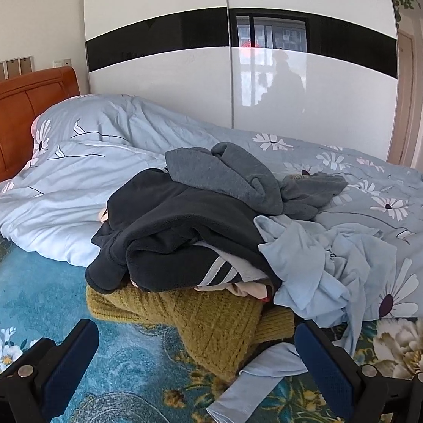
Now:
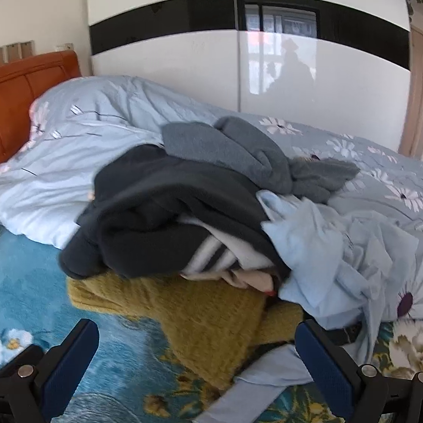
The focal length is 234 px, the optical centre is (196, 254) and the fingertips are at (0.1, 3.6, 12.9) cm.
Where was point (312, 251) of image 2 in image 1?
[299, 265]
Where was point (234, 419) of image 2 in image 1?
[241, 406]
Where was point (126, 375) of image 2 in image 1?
[146, 374]
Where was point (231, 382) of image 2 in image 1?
[237, 375]
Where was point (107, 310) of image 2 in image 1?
[125, 320]
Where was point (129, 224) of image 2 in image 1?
[150, 247]
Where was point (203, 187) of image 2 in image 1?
[210, 216]
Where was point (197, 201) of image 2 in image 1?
[206, 229]
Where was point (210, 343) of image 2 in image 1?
[218, 343]
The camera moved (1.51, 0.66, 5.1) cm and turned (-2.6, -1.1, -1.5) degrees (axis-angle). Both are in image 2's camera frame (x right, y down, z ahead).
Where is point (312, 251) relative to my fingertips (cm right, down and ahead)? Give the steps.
Same point in image 1: (299, 265)
Lens distortion: too large to triangulate
Depth by eye: about 19.1 cm
Right of the camera: about 10.5 cm
Down from the camera: about -0.2 cm
From the fingertips = (right, down, depth) - fingertips = (10.5, -0.2, 19.1) - (0.1, 3.6, 12.9) = (10.4, -3.8, 6.2) cm
Between the fingers? no
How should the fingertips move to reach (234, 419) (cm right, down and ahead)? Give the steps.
Same point in image 1: (241, 406)
Lens distortion: too large to triangulate
Depth by eye: about 18.7 cm
Right of the camera: about 3.8 cm
Down from the camera: about 16.4 cm
From the fingertips = (right, down, depth) - fingertips = (3.8, 16.4, 18.7) - (0.1, 3.6, 12.9) = (3.7, 12.8, 5.8) cm
Between the fingers? no
